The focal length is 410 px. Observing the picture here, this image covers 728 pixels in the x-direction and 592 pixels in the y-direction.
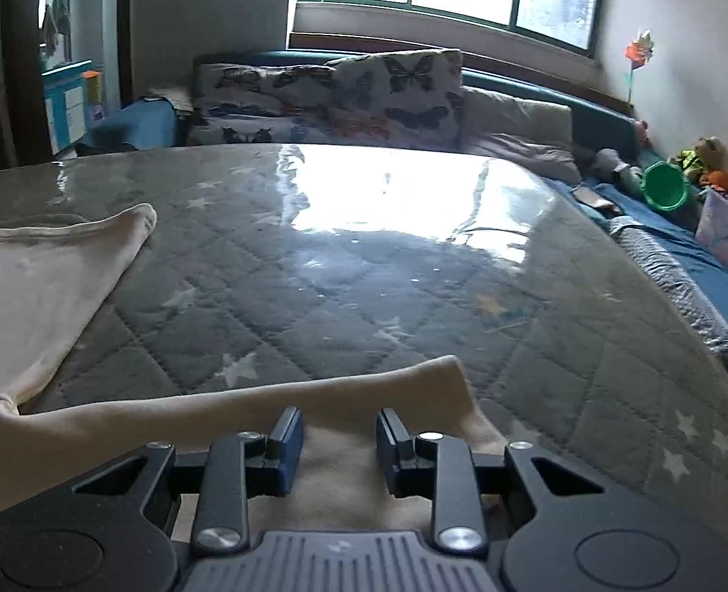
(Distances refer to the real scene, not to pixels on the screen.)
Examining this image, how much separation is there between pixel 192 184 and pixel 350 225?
0.17 m

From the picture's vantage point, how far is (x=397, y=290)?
0.856ft

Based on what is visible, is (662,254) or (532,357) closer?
(532,357)

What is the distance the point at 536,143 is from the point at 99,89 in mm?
3572

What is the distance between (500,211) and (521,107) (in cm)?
157.9

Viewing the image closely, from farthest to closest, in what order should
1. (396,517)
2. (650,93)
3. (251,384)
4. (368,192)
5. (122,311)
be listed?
1. (650,93)
2. (368,192)
3. (122,311)
4. (251,384)
5. (396,517)

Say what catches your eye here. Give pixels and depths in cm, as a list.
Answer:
- green bucket [664,192]: 148.4 cm
- grey quilted mattress [339,289]: 25.4 cm

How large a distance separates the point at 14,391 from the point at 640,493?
32.0cm

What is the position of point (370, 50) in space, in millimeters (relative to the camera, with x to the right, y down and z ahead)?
(52, -1257, 1843)

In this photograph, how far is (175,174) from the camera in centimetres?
39.5

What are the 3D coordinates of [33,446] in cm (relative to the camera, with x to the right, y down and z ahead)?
(-13.2, 5.9, 11.7)

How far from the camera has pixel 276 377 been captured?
7.58 inches

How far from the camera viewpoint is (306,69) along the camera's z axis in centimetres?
151.0

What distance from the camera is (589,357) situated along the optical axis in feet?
0.75

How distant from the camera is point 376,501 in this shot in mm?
136

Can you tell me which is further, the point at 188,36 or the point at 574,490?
the point at 188,36

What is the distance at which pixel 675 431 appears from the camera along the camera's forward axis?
7.16 inches

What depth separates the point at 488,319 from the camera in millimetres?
247
